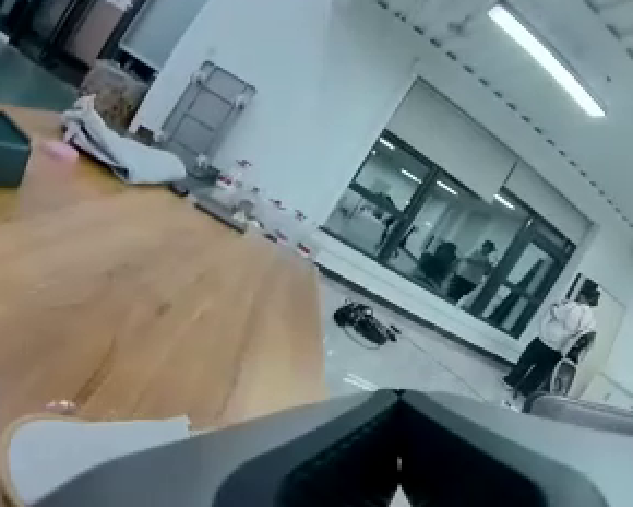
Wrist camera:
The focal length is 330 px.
- Determine the distance from the surface at (372, 151) to the surface at (335, 31). Use m. Roughly is fine. Format: JSON
- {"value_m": 1.4}
- Find the depth of the surface at (376, 269). Use m. Roughly is fine. Format: JSON
- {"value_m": 3.7}
- Work out how far the surface at (304, 178) is from the surface at (572, 154). Use m. Roughly is fine. Format: JSON
- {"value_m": 3.1}
- What's the as-the-crow-flies distance from the surface at (376, 269) to the surface at (263, 186)? Use m. Roughly is fine. Format: JSON
- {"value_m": 1.6}
- what depth is the surface at (572, 154) at
Use m. Roughly is fine. Format: JSON
- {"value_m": 3.0}
- what depth is the surface at (439, 36) at
Use m. Roughly is fine. Format: JSON
- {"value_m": 2.7}
